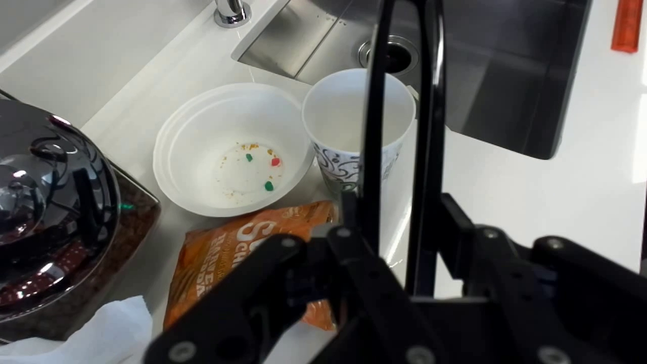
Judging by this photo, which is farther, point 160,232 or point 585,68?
point 585,68

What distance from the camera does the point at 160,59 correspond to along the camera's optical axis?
1.647 ft

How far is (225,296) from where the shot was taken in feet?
0.309

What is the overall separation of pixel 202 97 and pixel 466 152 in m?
0.286

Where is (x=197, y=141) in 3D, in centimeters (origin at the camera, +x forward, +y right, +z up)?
(39.4, -13.7, 4.5)

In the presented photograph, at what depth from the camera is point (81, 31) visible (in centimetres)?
40.4

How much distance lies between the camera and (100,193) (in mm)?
246

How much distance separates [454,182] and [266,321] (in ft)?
1.051

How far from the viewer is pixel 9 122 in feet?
0.714

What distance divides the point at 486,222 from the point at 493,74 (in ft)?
1.235

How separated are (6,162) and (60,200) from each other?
0.034 m

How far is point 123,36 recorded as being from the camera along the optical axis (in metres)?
0.452

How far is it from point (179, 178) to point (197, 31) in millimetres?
274

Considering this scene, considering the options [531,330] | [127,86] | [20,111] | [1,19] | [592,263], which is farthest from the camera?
[127,86]

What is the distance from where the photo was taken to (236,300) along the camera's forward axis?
9.3cm

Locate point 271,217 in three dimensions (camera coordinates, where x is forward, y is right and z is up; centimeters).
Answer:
(29.8, -4.4, -2.7)

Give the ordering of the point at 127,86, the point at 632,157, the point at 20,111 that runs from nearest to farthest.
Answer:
1. the point at 20,111
2. the point at 632,157
3. the point at 127,86

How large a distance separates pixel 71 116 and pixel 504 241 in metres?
0.480

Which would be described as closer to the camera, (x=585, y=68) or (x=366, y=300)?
(x=366, y=300)

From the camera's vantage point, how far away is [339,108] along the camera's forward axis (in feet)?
1.101

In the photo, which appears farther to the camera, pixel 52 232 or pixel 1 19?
pixel 1 19

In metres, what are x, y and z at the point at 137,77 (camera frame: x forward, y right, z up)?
(0.486, -0.247, 0.139)

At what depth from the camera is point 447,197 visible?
0.518 ft
